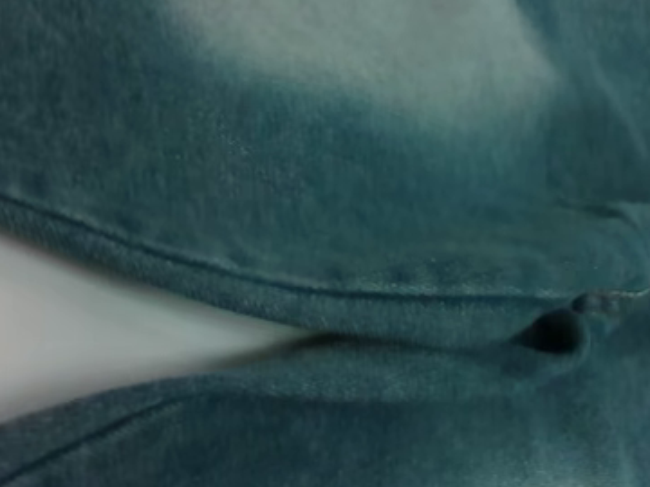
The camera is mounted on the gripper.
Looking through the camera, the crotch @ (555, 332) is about 0.312 meters away.
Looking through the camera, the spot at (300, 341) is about 0.255 meters away.
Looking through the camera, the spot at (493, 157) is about 0.345 meters away.
